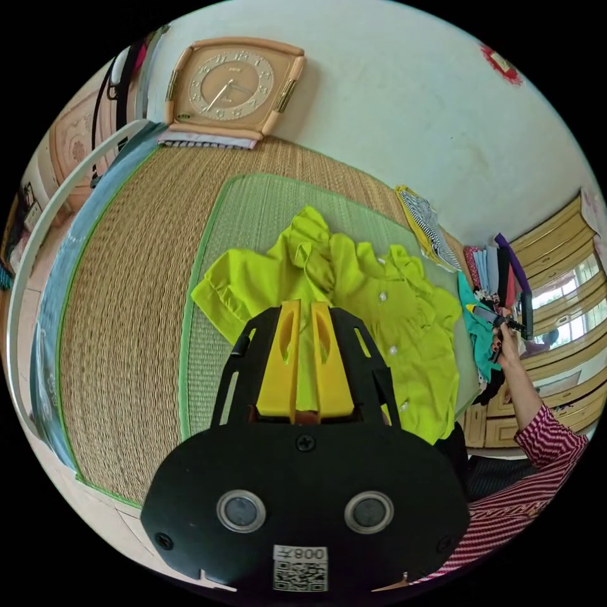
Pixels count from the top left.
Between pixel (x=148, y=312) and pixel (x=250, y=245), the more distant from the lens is pixel (x=250, y=245).
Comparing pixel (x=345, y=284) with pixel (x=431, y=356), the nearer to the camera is pixel (x=345, y=284).
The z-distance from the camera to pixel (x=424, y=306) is 0.493 m.
